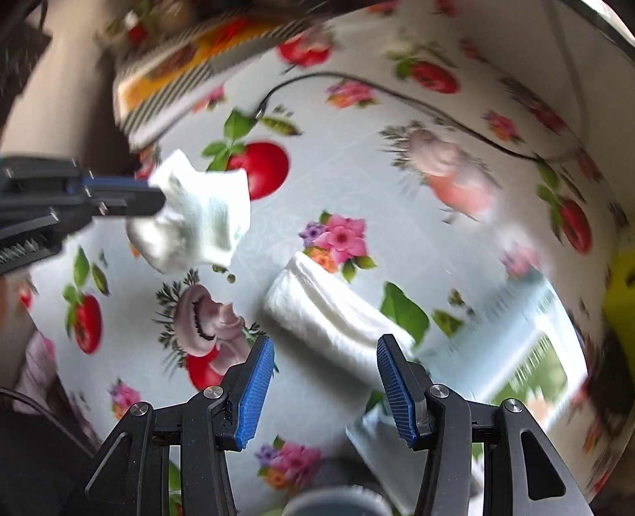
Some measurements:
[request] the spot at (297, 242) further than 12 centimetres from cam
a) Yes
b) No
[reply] a)
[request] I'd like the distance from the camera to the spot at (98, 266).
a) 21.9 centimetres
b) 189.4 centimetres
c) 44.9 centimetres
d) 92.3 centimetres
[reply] a)
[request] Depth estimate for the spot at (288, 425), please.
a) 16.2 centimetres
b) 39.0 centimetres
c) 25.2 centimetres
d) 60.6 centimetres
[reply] a)
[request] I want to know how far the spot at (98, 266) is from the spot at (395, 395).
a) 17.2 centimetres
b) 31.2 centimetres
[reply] b)
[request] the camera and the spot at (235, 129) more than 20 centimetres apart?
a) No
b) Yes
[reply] b)
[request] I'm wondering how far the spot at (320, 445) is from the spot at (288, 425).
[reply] 2.9 centimetres
